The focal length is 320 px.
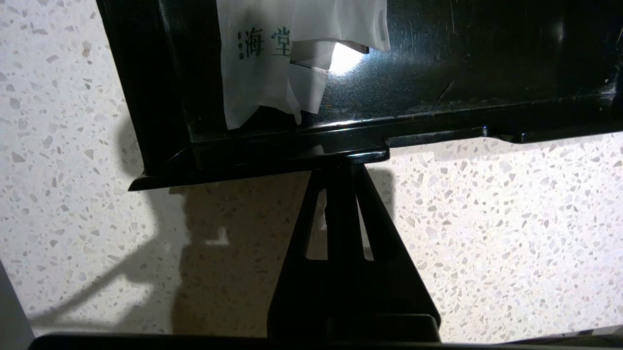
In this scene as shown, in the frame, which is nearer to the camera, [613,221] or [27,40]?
[27,40]

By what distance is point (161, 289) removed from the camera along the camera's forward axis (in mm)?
166

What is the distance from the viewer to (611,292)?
186 millimetres

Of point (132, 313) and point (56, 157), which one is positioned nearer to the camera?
point (56, 157)

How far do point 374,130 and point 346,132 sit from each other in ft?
0.04

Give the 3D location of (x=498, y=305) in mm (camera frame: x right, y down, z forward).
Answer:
(110, 73, 183)

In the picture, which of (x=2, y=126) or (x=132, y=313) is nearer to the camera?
(x=2, y=126)

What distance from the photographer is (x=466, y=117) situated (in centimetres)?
14.6

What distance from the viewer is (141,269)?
0.16 metres

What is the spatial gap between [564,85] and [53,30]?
0.23 meters

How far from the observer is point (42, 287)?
0.16 meters

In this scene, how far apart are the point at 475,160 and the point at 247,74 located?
0.12 meters

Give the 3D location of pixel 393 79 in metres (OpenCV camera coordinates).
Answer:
(0.037, -0.046, 0.143)

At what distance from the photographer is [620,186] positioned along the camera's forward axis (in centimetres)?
16.7

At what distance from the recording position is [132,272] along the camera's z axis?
16.2 cm

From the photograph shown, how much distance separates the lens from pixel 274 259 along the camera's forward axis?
16.6cm

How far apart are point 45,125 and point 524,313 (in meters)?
0.27

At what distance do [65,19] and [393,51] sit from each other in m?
0.14

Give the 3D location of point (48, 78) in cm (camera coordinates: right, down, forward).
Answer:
(-11.4, -4.4, 13.6)

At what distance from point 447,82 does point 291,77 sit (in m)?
0.07

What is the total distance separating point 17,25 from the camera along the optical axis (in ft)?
0.43
